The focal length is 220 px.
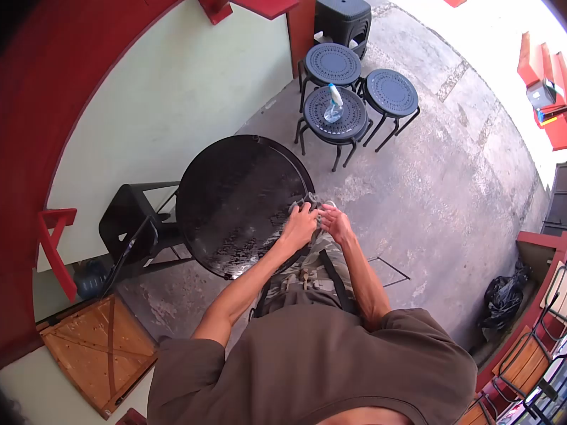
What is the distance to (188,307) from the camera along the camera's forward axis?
1481mm

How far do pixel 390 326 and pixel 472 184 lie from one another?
1697 mm

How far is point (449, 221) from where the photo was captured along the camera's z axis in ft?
4.215

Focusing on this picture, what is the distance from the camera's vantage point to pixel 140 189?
716mm

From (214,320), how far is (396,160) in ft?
4.774

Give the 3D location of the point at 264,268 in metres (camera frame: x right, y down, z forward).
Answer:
(-0.042, 0.119, 0.457)

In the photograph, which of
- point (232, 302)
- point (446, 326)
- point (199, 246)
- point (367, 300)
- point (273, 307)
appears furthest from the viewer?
point (446, 326)

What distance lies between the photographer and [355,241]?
0.552 meters

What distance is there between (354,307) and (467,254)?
1.519 metres

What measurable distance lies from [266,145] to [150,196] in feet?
3.101

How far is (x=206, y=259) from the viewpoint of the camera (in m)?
0.674

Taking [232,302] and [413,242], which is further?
[413,242]

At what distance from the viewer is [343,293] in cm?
50.0

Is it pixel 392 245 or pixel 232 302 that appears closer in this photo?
pixel 232 302

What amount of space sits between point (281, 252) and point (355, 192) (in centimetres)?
100.1

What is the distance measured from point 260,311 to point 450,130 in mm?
1843

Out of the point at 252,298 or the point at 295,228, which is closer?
the point at 252,298

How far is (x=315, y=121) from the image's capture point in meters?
0.904

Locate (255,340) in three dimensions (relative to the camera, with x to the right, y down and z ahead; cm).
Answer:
(-3.9, 17.4, 25.8)

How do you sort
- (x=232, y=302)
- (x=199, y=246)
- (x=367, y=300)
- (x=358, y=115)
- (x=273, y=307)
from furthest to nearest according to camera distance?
1. (x=358, y=115)
2. (x=199, y=246)
3. (x=273, y=307)
4. (x=367, y=300)
5. (x=232, y=302)

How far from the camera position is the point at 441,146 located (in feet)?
4.249

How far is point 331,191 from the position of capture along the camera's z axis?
137.8cm

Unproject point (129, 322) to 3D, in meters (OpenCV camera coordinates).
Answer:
(-1.450, 1.004, 1.458)
